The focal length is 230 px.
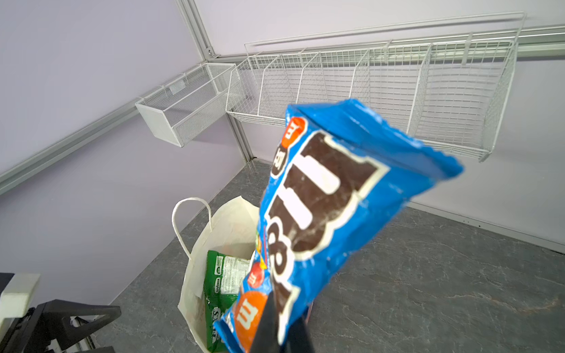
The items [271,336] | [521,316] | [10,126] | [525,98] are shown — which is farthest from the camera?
[10,126]

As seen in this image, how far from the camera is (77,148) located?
21.22 inches

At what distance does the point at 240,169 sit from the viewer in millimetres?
1017

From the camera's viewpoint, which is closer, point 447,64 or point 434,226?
point 447,64

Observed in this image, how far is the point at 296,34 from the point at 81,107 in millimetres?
547

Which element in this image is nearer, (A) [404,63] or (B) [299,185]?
(B) [299,185]

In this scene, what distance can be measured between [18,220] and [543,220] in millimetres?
1154

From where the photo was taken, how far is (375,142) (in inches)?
2.60

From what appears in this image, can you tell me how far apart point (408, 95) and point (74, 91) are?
76.3 cm

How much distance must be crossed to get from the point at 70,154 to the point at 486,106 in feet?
2.99

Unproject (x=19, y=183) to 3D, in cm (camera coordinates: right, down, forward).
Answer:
(-55.8, 1.5, 47.9)

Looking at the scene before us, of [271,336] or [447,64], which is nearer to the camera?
[271,336]

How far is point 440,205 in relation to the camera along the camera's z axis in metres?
0.61

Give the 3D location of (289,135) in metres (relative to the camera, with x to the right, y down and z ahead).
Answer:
(0.003, -0.014, 0.084)

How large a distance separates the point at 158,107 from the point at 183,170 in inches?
8.70

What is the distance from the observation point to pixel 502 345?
39.9 centimetres

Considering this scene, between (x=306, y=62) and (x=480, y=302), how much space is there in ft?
1.96

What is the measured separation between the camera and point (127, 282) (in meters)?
0.73

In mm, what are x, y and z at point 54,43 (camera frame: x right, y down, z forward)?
(-500, -273, 491)

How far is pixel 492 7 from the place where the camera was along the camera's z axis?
341mm

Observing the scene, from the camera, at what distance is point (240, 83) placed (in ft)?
2.31

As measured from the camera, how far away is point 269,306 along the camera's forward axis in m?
0.07

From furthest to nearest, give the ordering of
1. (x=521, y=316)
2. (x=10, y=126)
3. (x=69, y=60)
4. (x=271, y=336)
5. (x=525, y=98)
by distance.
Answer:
1. (x=69, y=60)
2. (x=10, y=126)
3. (x=521, y=316)
4. (x=525, y=98)
5. (x=271, y=336)
